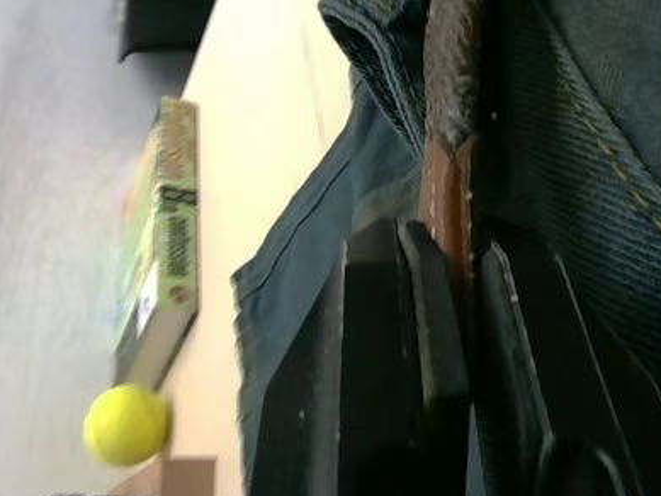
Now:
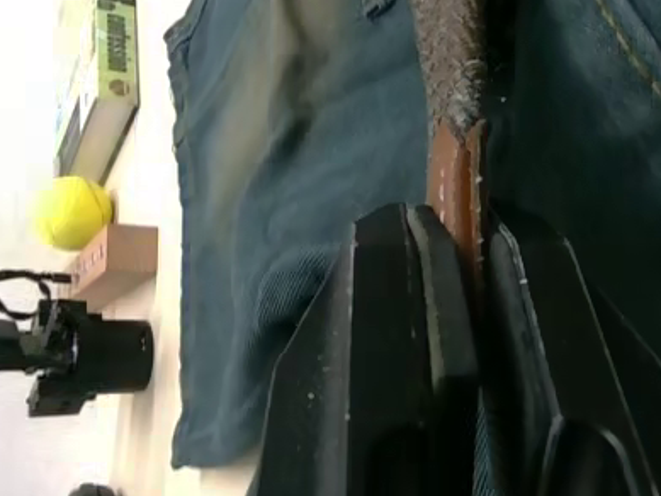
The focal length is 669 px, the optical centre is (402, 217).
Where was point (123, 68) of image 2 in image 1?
[183, 273]
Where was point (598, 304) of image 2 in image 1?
on the gripper
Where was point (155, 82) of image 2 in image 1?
[215, 291]
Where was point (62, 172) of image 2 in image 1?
[118, 375]
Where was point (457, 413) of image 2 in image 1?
on the gripper
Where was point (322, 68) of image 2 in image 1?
hidden
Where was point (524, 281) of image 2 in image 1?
on the gripper
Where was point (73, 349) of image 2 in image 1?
out of view
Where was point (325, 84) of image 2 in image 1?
hidden
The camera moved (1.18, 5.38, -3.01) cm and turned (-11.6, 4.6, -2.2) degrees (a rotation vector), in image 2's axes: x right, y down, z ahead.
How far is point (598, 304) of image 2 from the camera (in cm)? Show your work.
Same point in image 1: it moves with the camera, so can't triangulate
Estimated depth ≈ 6.8 cm
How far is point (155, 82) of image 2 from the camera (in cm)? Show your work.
Same point in image 1: (215, 291)
Lens distortion: small
Without the rotation = (215, 291) rotated by (11.6, -4.6, 2.2) degrees = (155, 147)
Disparity in y = 147 − 82 = 65 px
Pixels from centre = 147 − 217 = -70 px
Depth = (focal length × move down − pixels from centre × move ahead) ÷ disparity = (669 × 5.38 − (-70) × (-3.01)) ÷ 65 = (3599.22 − 210.7) ÷ 65 = 3388.52 ÷ 65 = 52.1 cm
